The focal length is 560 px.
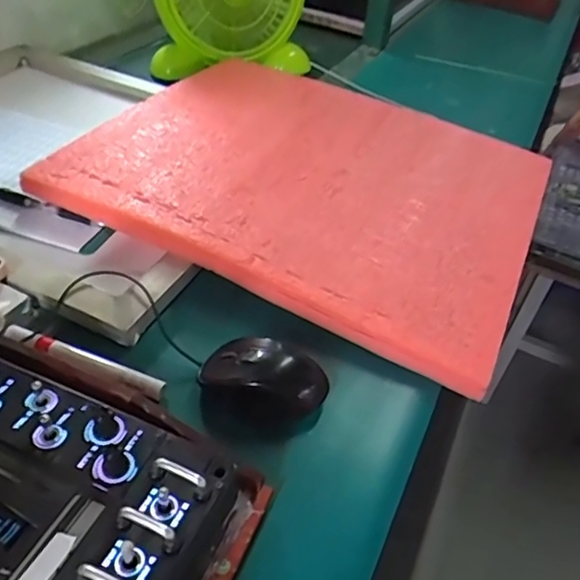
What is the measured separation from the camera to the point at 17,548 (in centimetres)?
28.3

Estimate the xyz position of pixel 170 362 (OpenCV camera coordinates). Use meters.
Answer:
(-0.099, 0.060, 0.460)

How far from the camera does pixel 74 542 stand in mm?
289

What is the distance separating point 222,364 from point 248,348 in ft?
0.079

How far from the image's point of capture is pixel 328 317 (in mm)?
490

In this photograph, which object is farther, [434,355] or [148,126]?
[148,126]

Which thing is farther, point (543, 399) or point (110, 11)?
point (543, 399)

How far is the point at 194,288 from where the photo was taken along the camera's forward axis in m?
0.531

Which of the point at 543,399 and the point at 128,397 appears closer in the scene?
the point at 128,397

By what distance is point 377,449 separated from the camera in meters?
0.450

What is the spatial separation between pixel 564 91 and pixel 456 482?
3.435 feet

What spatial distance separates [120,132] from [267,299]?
0.978 feet

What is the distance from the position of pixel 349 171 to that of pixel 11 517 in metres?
0.499

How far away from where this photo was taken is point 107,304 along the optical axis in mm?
479

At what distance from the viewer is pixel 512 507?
1523 millimetres

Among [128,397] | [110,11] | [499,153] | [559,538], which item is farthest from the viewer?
[559,538]

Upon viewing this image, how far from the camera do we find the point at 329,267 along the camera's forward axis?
52.8 centimetres

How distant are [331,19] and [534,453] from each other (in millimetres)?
1151

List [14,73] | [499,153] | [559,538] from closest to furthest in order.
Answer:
[499,153] < [14,73] < [559,538]

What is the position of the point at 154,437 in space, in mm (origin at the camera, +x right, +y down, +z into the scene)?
(-81, 88, 336)

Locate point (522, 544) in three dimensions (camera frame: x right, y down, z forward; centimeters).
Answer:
(64.7, 71.0, 155.5)

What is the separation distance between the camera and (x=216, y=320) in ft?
1.705

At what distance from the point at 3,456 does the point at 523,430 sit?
1365 millimetres
